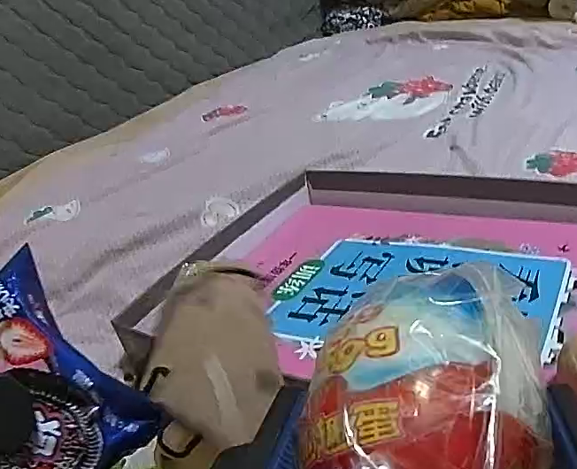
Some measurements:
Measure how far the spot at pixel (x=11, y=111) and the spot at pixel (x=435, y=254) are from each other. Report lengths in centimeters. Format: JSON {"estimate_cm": 75.3}
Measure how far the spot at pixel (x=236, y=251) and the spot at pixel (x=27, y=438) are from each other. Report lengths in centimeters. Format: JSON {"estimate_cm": 28.5}
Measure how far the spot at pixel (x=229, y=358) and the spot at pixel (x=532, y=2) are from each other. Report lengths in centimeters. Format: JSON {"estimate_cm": 128.5}
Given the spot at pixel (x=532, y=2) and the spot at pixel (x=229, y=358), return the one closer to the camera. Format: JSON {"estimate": "spot at pixel (x=229, y=358)"}
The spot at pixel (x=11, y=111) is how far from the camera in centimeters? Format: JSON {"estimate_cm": 79.9}
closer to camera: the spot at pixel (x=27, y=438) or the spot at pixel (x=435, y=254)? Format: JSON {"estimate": "spot at pixel (x=27, y=438)"}
